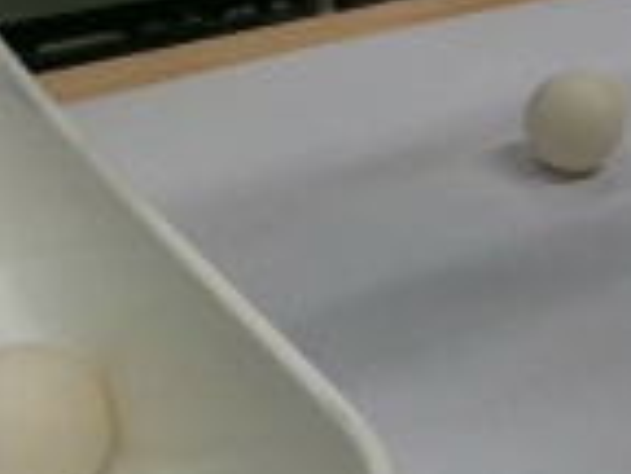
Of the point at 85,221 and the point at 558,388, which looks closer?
the point at 85,221

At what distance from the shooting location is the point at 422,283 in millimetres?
326

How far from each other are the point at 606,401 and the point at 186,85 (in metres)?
0.29

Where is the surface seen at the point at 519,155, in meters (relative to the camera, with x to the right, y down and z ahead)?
(0.088, -0.035, 0.407)

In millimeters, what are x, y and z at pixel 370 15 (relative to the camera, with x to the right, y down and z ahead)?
(37, -145, 629)

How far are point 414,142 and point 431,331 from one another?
0.14 meters

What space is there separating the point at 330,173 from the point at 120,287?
0.20m

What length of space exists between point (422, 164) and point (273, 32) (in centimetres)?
23.4

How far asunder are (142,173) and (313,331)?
0.13 metres

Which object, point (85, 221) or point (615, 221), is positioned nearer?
point (85, 221)

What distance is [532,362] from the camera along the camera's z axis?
0.940 feet

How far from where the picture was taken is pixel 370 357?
0.955 feet

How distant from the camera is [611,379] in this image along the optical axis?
0.28 metres

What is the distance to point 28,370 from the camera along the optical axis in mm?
241

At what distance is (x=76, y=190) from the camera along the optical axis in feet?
0.70

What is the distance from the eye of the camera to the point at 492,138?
42.3 centimetres

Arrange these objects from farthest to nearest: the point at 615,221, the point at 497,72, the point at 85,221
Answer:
1. the point at 497,72
2. the point at 615,221
3. the point at 85,221

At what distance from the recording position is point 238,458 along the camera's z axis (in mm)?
163

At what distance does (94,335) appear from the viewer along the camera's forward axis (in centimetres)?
23.2

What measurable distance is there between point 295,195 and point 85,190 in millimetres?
183

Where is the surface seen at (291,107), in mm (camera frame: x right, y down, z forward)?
(-11, -62, 458)

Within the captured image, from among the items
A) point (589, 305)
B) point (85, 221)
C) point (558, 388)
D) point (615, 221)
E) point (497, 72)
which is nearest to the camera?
point (85, 221)

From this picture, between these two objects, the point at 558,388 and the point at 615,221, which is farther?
the point at 615,221
